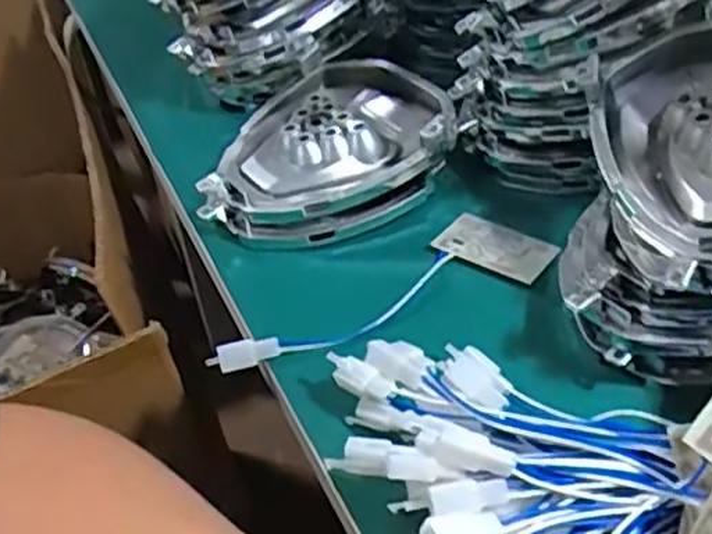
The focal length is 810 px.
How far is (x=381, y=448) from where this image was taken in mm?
318

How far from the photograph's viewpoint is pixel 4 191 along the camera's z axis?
0.999 meters

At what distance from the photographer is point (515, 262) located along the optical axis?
0.441 m

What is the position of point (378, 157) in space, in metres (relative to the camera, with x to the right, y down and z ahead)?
(0.013, -0.063, 0.470)

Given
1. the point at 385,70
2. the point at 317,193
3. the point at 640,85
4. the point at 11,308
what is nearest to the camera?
the point at 640,85

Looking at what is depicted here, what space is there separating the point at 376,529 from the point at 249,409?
95.9 centimetres

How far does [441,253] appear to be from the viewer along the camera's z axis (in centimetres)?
44.8

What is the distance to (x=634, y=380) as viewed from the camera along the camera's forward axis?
1.229 feet

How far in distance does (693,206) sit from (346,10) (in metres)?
0.289

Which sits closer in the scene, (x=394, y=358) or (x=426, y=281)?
(x=394, y=358)

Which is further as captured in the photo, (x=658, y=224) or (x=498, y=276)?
(x=498, y=276)

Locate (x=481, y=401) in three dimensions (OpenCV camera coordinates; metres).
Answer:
(0.053, 0.057, 0.343)

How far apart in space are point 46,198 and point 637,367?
835mm

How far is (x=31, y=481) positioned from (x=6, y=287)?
73.3 cm

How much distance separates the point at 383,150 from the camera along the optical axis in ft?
1.542

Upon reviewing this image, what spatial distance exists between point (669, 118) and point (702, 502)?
0.175 m

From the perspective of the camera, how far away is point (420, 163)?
0.455 metres

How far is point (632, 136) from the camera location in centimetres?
39.3

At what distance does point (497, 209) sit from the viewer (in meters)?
0.479

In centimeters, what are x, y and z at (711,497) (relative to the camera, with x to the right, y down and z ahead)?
(12.3, 8.0, 28.3)

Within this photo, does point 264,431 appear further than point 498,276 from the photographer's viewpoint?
Yes

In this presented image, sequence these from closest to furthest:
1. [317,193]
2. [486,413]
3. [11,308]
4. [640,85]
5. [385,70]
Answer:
1. [486,413]
2. [640,85]
3. [317,193]
4. [385,70]
5. [11,308]

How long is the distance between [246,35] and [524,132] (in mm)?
197
